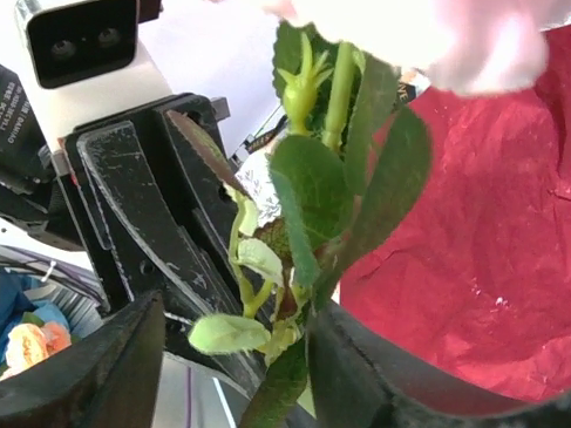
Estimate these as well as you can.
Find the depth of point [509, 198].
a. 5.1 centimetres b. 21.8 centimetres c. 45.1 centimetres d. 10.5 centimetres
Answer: c
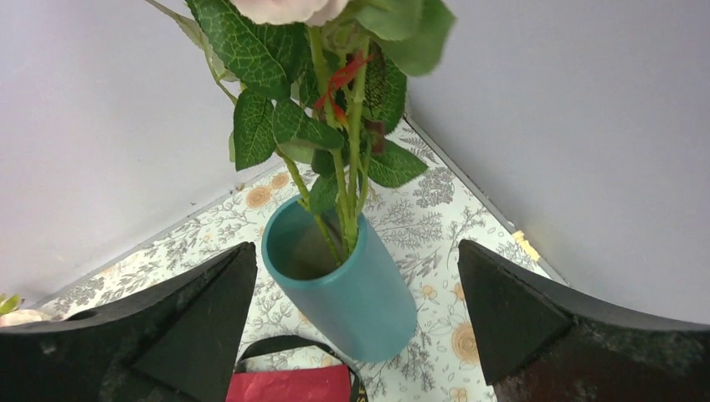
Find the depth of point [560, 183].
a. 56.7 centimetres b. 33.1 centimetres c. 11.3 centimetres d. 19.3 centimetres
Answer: b
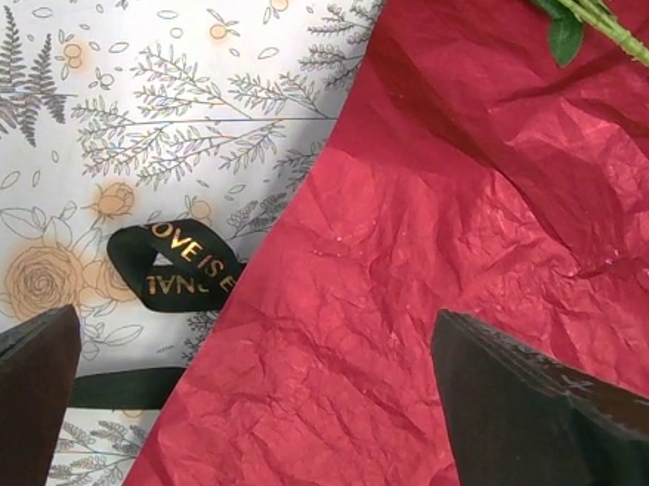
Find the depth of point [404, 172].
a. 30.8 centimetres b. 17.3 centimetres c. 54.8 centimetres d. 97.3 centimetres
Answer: a
